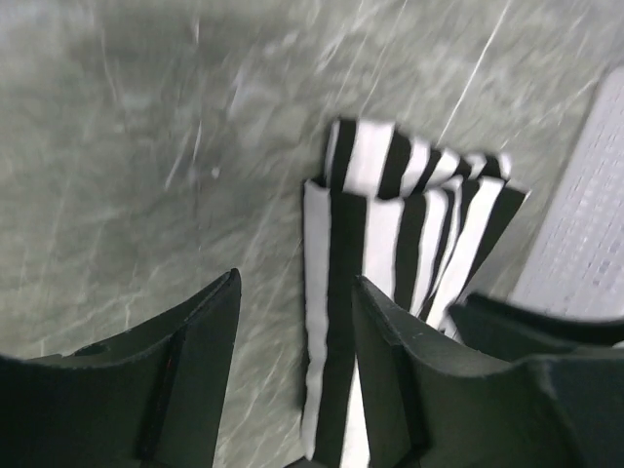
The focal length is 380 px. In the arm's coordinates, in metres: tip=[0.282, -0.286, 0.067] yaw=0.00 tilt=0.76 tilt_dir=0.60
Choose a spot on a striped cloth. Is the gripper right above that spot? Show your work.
Striped cloth: pixel (406, 214)
Spot straight below the gripper: (231, 231)
Gap right in the picture ≈ 0.073 m
Gap up in the picture ≈ 0.007 m
Picture right, in the arm's axes = (cos(yaw), sin(yaw)) = (cos(0.00), sin(0.00)) = (1.000, 0.000)
Picture up, in the arm's axes = (-sin(yaw), cos(yaw)) = (0.000, 1.000)
Move = gap right * picture right + gap up * picture up = 0.073 * (1.000, 0.000) + 0.007 * (0.000, 1.000) = (0.073, 0.007) m
Target = tip + move = (0.282, -0.286) + (0.073, 0.007) = (0.355, -0.279) m
Distance to move = sqrt(0.073^2 + 0.007^2) = 0.073 m
Lined up (within 0.02 m)? 0.073 >= 0.02, so no
